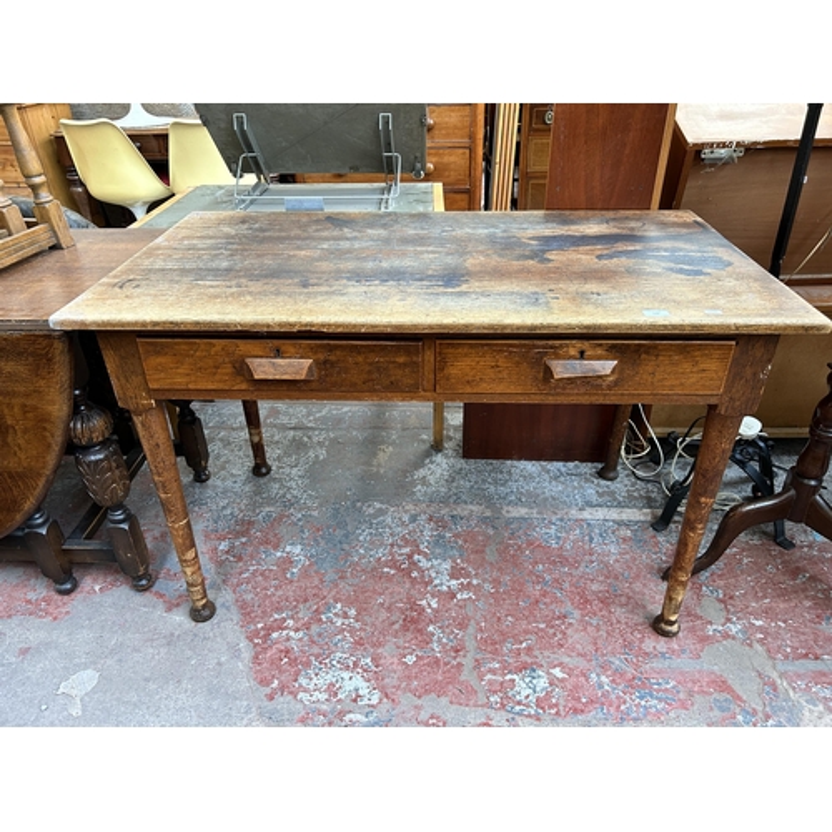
| viewer distance to the wooden panel seen at (583, 183) | 1.9m |
| the wooden desk leg seen at (698, 513)/the black metal stand closer to camera | the wooden desk leg |
| depth of the desk drawer seen at (583, 368) | 1.4m |
| distance from camera to point (574, 553) | 1.9m |
